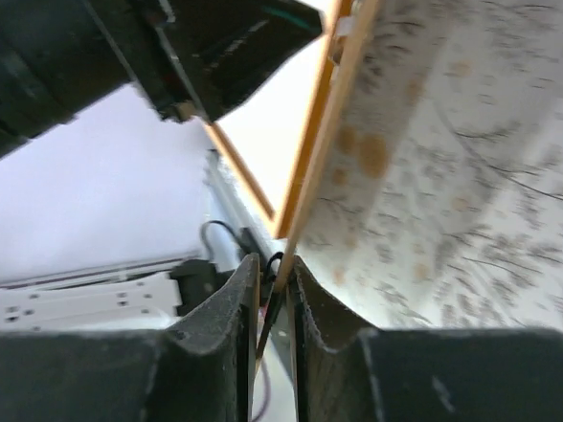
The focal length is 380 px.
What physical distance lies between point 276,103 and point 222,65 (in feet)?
1.028

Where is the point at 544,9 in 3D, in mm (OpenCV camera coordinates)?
(139, -107, 201)

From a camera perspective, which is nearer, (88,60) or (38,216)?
(88,60)

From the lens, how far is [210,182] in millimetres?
775

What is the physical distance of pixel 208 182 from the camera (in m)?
0.782

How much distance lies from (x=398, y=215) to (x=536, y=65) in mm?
142

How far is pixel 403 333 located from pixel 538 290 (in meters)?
0.233

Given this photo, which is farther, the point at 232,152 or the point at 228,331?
the point at 232,152

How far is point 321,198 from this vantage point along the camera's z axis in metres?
0.415

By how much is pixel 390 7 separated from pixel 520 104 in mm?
136

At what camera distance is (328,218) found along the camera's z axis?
40.6 centimetres

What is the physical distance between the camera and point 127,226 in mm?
781

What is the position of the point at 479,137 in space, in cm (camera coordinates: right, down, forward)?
(12.7, -4.7, 24.2)

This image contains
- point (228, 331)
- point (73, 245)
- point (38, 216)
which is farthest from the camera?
point (73, 245)

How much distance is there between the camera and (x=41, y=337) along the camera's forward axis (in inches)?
1.36

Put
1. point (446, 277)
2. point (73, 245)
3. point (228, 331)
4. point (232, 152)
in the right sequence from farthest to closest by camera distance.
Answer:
point (73, 245), point (232, 152), point (446, 277), point (228, 331)

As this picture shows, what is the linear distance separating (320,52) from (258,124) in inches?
7.10

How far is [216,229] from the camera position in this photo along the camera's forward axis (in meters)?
0.761

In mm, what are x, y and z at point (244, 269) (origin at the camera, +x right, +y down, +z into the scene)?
(-12, 19, 124)

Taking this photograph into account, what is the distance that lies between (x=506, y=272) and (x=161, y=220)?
70.4cm

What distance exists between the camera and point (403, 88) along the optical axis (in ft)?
0.962

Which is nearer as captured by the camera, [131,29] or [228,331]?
[228,331]

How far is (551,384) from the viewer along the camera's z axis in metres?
0.032
